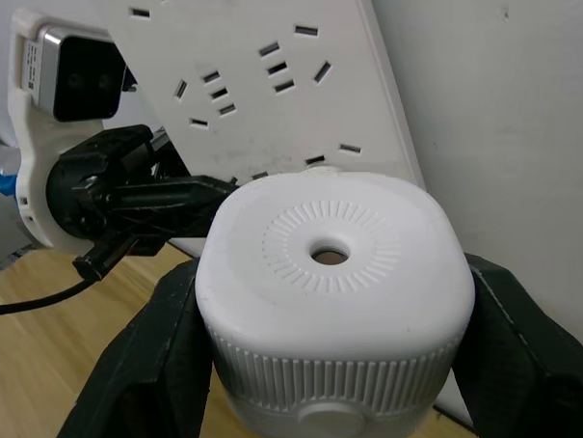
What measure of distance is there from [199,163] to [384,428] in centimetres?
12.4

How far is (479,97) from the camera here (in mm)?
141

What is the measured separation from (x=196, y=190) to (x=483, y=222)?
0.434 ft

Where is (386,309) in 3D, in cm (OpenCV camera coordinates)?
(1.7, 1.6, 6.8)

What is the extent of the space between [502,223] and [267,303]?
14.3cm

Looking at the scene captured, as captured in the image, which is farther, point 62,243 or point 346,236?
point 62,243

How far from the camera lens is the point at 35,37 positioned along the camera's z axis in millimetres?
162

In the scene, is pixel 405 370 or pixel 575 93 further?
pixel 575 93

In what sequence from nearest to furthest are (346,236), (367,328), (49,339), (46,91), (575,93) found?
(367,328)
(346,236)
(575,93)
(46,91)
(49,339)

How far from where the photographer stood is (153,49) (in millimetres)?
135

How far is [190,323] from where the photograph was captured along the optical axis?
2.80 inches

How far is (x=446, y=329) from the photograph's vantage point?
66mm

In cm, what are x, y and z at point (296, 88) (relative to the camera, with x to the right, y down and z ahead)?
(0.2, -4.4, 12.8)

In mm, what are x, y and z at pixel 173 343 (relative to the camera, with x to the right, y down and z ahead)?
(-20, 21, 64)

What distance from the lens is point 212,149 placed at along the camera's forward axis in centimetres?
15.6

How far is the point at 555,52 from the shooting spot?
0.390 ft

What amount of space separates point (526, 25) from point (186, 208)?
139 millimetres

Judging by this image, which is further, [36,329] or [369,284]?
[36,329]

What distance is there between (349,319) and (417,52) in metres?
0.12

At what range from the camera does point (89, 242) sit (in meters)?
0.19

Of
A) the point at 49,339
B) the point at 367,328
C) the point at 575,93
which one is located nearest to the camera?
the point at 367,328

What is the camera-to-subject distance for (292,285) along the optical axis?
7.3 centimetres
